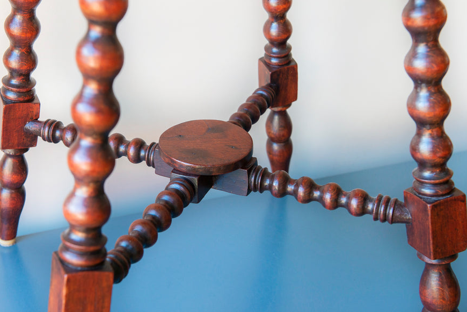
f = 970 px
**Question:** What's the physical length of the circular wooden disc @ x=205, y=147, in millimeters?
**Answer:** It's 83 mm long.

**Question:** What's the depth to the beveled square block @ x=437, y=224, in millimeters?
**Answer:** Somewhere near 783 mm.

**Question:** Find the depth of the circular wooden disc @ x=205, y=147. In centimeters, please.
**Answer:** Estimated at 86.6 cm.

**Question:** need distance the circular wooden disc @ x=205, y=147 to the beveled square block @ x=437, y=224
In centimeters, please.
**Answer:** The distance is about 21.3 cm.

